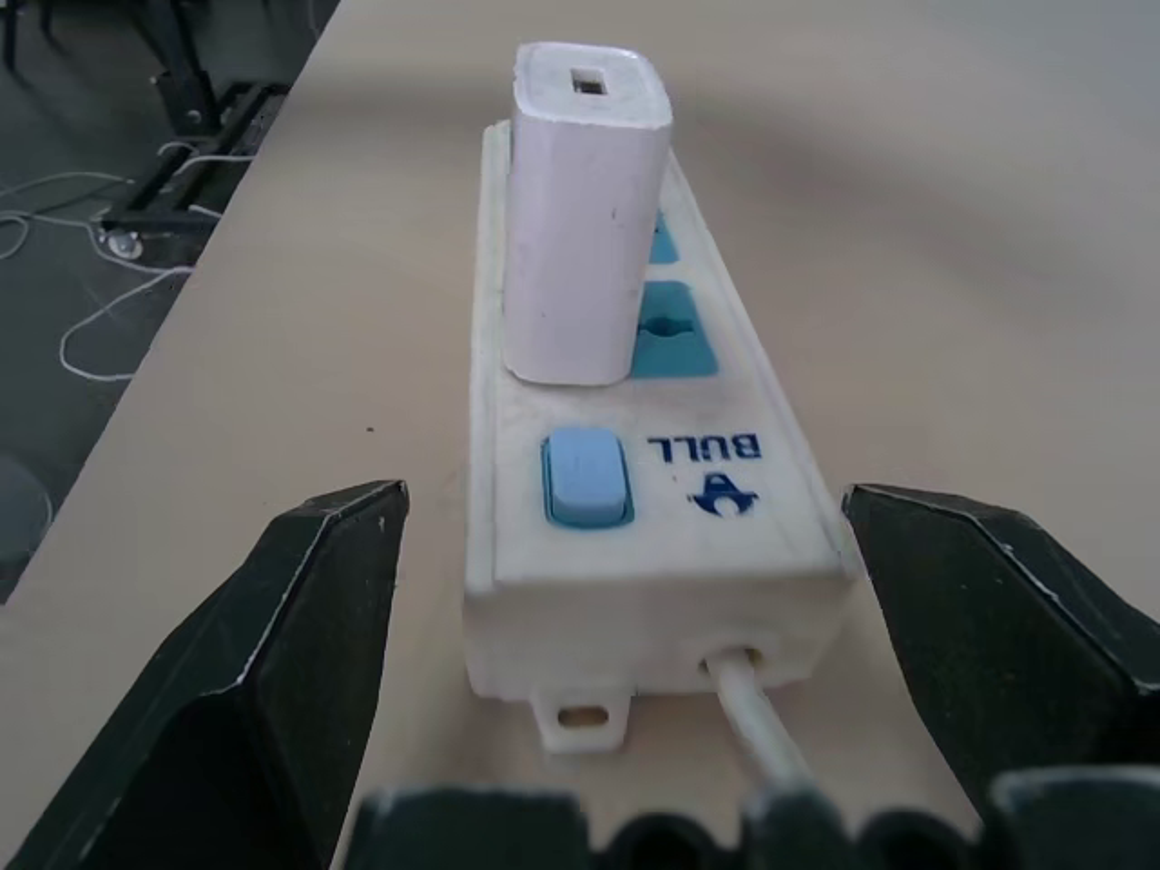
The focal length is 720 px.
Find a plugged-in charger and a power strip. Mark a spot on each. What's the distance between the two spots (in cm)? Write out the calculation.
Plugged-in charger: at (584, 218), depth ≈ 10.7 cm
Power strip: at (617, 526), depth ≈ 10.5 cm
Difference in the image plane ≈ 4.6 cm
Depth difference = 10.7 - 10.5 = 0.2 cm
Total distance = sqrt(difference in the image plane^2 + depth difference^2) = sqrt(4.6^2 + 0.2^2) = 4.6 cm
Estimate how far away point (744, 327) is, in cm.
14.5
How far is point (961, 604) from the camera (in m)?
0.08
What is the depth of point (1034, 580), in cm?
6.7
